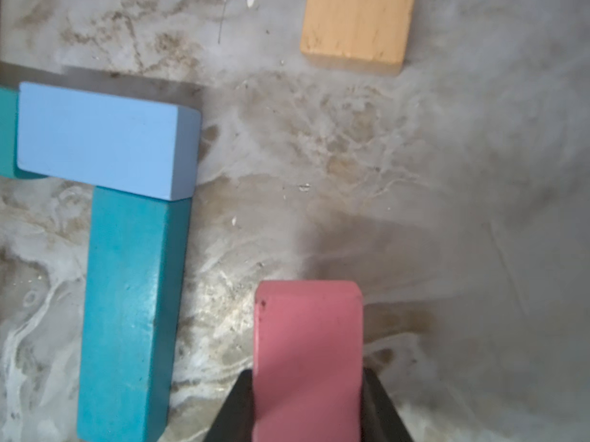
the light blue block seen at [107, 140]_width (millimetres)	28
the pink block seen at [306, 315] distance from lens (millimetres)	83
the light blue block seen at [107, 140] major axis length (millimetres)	62
